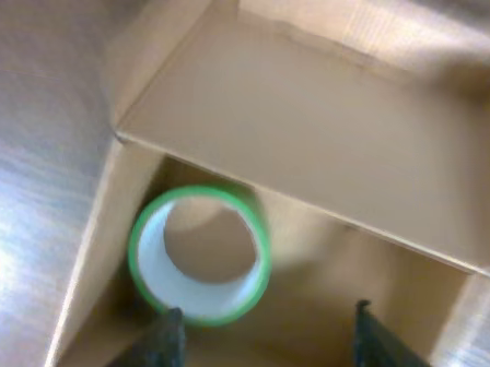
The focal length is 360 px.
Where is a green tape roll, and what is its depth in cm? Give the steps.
Location: (212, 304)
Edges: (128, 256), (269, 256)
Apparent span = 269 - 128 = 141 px
True span ≈ 8.6 cm
Depth = focal length × true span / apparent span = 360 × 8.6 / 141 = 22.0 cm
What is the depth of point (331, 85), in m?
0.202
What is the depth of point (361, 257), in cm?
26.3
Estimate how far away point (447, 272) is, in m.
0.193
